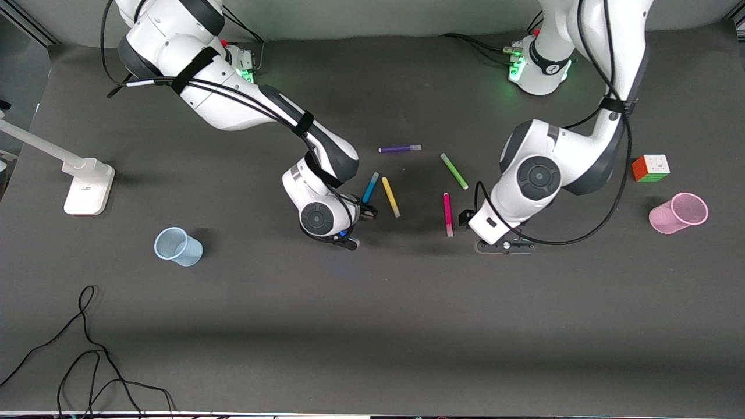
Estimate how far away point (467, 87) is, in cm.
124.6
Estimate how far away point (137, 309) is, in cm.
103.8
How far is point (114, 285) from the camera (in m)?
1.068
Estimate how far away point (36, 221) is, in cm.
115.5
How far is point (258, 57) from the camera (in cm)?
131.6
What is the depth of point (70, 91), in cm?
132.1
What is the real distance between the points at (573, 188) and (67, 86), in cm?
161.6
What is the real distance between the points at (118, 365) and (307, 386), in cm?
50.1
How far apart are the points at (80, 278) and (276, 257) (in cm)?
56.7
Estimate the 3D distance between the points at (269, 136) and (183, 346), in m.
0.654
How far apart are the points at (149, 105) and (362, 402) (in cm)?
115.5
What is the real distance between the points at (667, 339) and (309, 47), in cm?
137.0
